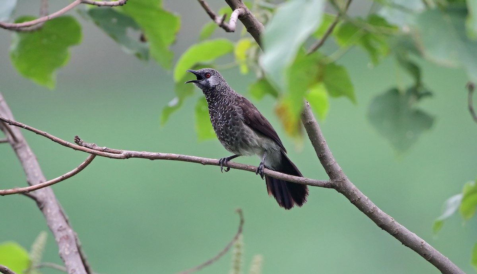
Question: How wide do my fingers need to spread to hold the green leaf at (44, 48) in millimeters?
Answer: 91

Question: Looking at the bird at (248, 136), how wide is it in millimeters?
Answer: 82

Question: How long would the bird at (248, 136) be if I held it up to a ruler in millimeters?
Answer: 228

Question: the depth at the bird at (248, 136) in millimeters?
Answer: 968

